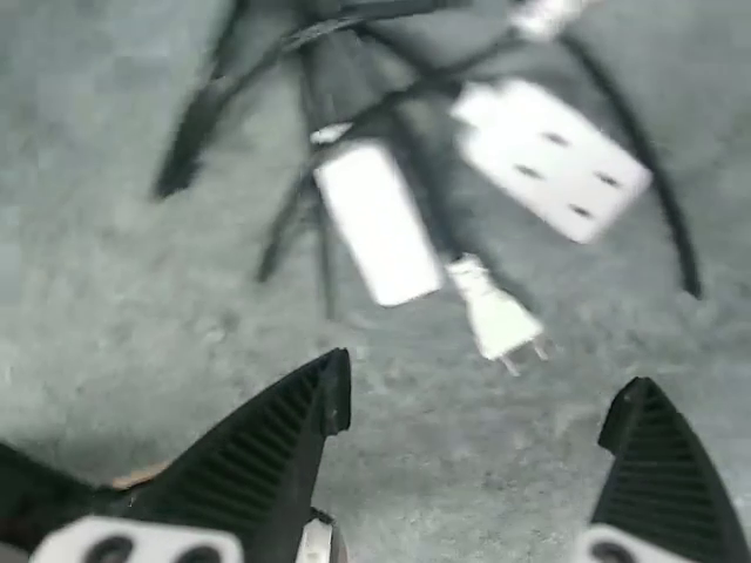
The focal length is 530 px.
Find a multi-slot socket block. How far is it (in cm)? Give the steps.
Position in the image: (552, 158)
Opposite edges: (463, 89), (620, 215)
Size in pixels = √((620 - 463)² + (215 - 89)²) = 201 px
Actual size ≈ 7.3 cm
Depth = focal length × actual size / size in pixels = 530 × 7.3 / 201 = 19.2 cm
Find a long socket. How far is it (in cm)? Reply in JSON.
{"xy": [376, 224], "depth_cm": 19.0}
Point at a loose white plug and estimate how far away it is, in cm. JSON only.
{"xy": [499, 323], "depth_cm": 21.0}
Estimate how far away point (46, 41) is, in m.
0.17
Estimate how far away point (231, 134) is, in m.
0.18
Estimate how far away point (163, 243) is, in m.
0.20
